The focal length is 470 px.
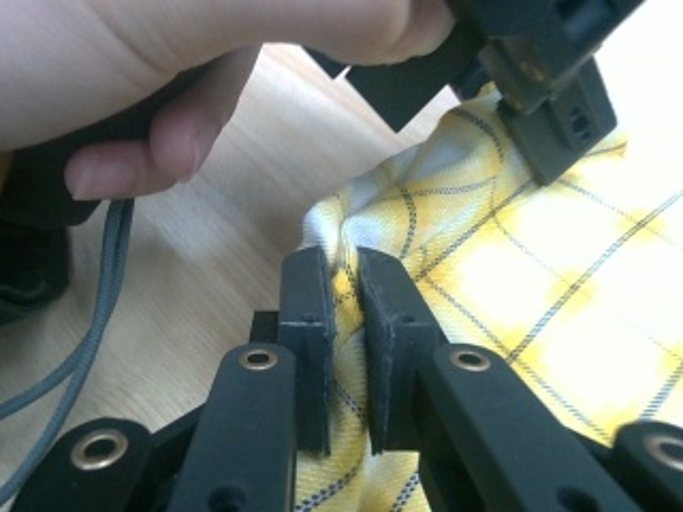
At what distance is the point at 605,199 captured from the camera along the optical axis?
0.132 m

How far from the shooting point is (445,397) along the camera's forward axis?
0.213ft

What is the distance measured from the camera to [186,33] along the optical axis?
0.060 meters

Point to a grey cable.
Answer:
[99,321]

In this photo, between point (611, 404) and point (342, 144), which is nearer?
point (611, 404)

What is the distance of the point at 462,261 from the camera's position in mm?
112

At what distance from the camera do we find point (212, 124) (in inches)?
3.53

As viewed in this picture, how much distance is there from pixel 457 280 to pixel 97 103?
8.1 cm

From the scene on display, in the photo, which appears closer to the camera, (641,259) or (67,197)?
(67,197)

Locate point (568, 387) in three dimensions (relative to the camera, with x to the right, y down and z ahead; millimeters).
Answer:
(46, 27, 99)

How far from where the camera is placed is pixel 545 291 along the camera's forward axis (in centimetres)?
11.2

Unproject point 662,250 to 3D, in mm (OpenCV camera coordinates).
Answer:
(81, -1, 125)

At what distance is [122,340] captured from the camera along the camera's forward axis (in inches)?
4.68

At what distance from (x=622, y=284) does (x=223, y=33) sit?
106 millimetres

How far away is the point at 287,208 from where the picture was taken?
0.499 ft

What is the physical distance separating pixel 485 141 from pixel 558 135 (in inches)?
0.65

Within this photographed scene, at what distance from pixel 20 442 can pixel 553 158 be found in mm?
146

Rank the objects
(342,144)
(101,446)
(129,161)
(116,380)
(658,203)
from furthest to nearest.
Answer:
(342,144) > (658,203) > (116,380) > (129,161) > (101,446)
